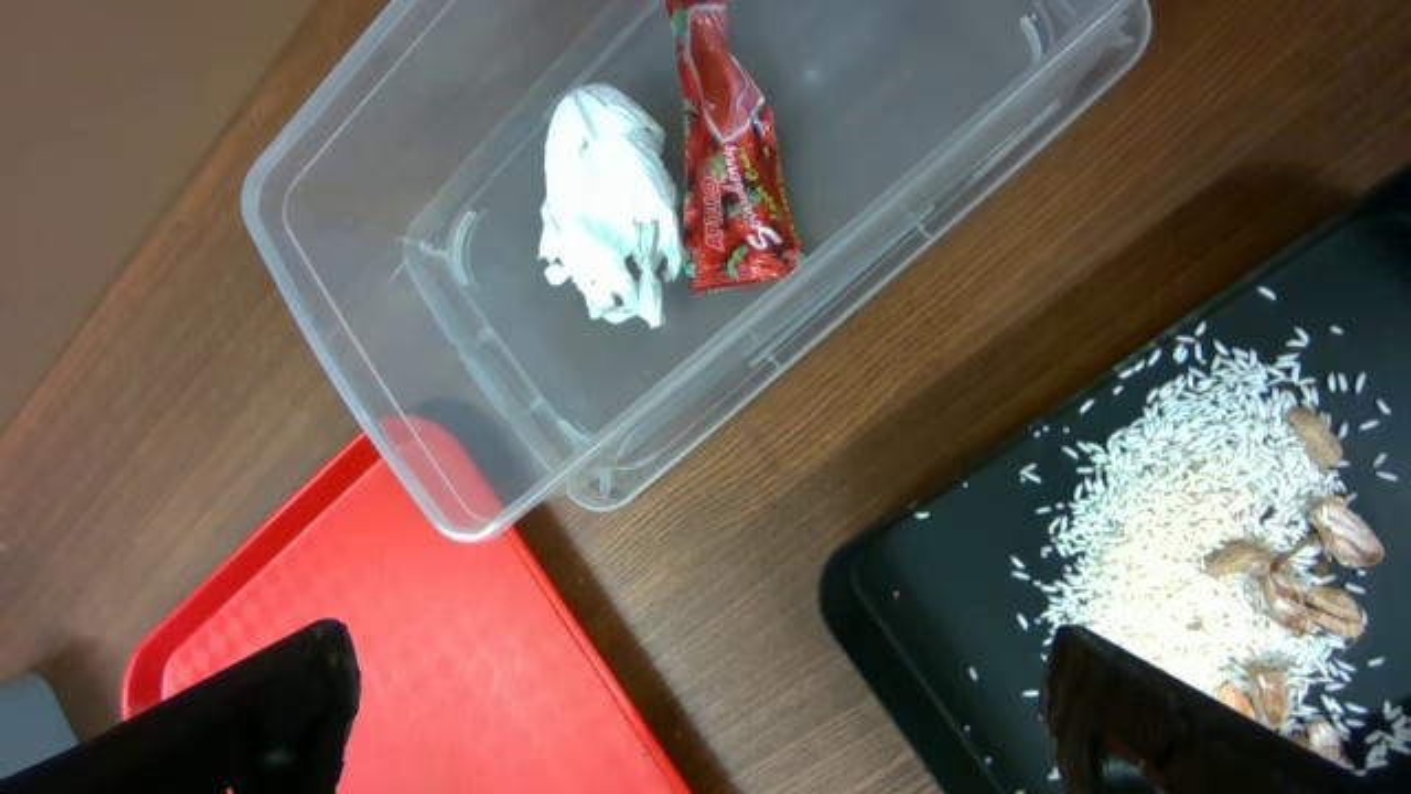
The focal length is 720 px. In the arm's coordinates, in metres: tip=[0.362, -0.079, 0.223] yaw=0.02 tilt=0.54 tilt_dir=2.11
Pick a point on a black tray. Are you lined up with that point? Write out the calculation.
Black tray: pixel (922, 594)
Spot straight below the gripper: (848, 490)
Offset right in the picture ~ 0.032 m
Offset up in the picture ~ -0.043 m
Picture right, in the arm's axes = (cos(yaw), sin(yaw)) = (cos(0.02), sin(0.02)) = (1.000, 0.020)
Picture up, in the arm's axes = (-sin(yaw), cos(yaw)) = (-0.020, 1.000)
Move = offset right * picture right + offset up * picture up = 0.032 * (1.000, 0.020) + (-0.043) * (-0.020, 1.000) = (0.033, -0.042) m
Goal = tip + move = (0.362, -0.079) + (0.033, -0.042) = (0.395, -0.121) m
Length of the move = sqrt(0.033**2 + (-0.042)**2) = 0.053 m
Lined up (within 0.02 m)? 0.053 >= 0.02, so no
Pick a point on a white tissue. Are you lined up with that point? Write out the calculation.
White tissue: pixel (609, 206)
Spot straight below the gripper: (848, 490)
Offset right in the picture ~ -0.101 m
Offset up in the picture ~ 0.126 m
Picture right, in the arm's axes = (cos(yaw), sin(yaw)) = (cos(0.02), sin(0.02)) = (1.000, 0.020)
Picture up, in the arm's axes = (-sin(yaw), cos(yaw)) = (-0.020, 1.000)
Move = offset right * picture right + offset up * picture up = -0.101 * (1.000, 0.020) + 0.126 * (-0.020, 1.000) = (-0.104, 0.124) m
Goal = tip + move = (0.362, -0.079) + (-0.104, 0.124) = (0.258, 0.045) m
Length of the move = sqrt((-0.104)**2 + 0.124**2) = 0.162 m
Lined up (within 0.02 m)? 0.162 >= 0.02, so no
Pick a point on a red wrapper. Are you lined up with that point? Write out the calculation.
Red wrapper: pixel (741, 239)
Spot straight below the gripper: (848, 490)
Offset right in the picture ~ -0.043 m
Offset up in the picture ~ 0.110 m
Picture right, in the arm's axes = (cos(yaw), sin(yaw)) = (cos(0.02), sin(0.02)) = (1.000, 0.020)
Picture up, in the arm's axes = (-sin(yaw), cos(yaw)) = (-0.020, 1.000)
Move = offset right * picture right + offset up * picture up = -0.043 * (1.000, 0.020) + 0.110 * (-0.020, 1.000) = (-0.045, 0.109) m
Goal = tip + move = (0.362, -0.079) + (-0.045, 0.109) = (0.317, 0.030) m
Length of the move = sqrt((-0.045)**2 + 0.109**2) = 0.118 m
Lined up (within 0.02 m)? 0.118 >= 0.02, so no
